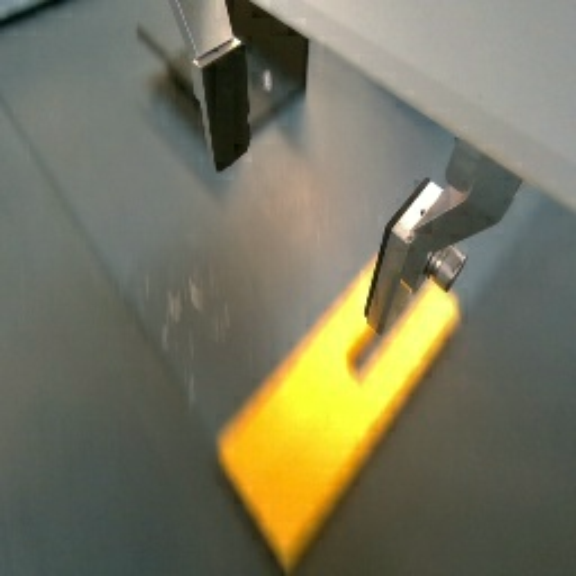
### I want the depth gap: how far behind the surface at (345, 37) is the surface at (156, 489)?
0.091 metres.

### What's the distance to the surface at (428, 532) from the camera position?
0.170 metres.

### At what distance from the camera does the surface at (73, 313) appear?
0.203 metres.

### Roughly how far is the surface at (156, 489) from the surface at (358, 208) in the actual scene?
0.204 metres.

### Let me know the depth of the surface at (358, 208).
0.278 metres.

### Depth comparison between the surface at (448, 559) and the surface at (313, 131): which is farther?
The surface at (313, 131).

